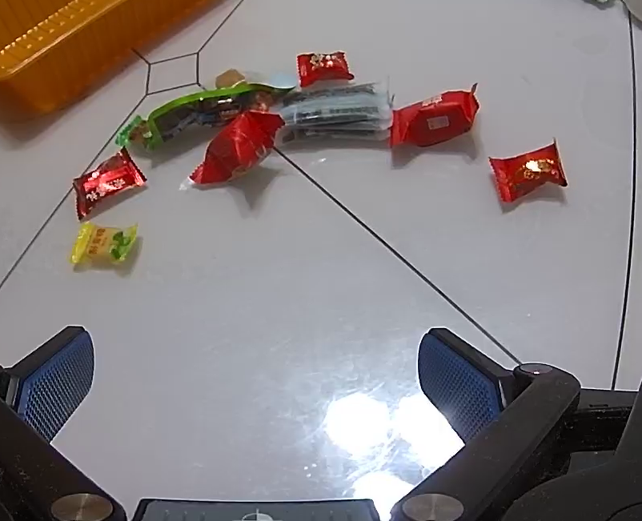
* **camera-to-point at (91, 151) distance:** 44.2 cm.
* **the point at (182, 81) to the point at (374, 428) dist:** 33.1 cm.
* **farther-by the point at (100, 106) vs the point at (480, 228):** 12.0 cm.
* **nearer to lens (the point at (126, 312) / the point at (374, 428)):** The point at (374, 428).
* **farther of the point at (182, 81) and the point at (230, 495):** The point at (182, 81).
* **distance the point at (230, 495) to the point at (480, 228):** 20.9 cm.
